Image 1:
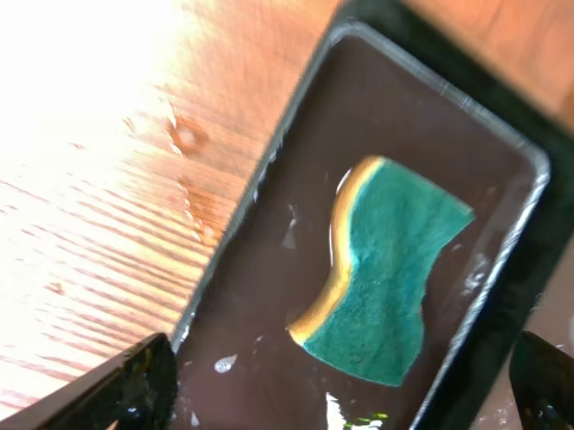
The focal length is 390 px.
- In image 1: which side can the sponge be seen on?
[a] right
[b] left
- a
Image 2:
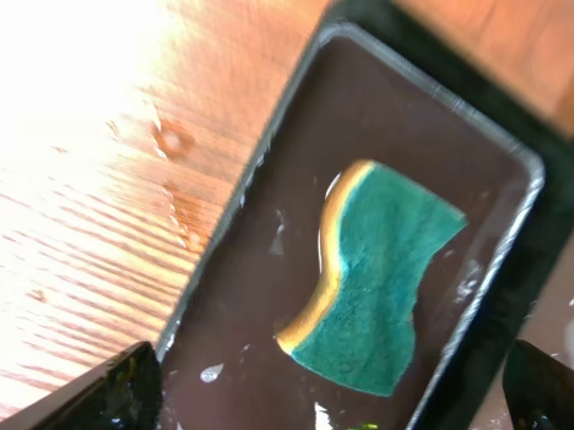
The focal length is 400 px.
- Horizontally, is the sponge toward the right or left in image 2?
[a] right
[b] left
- a
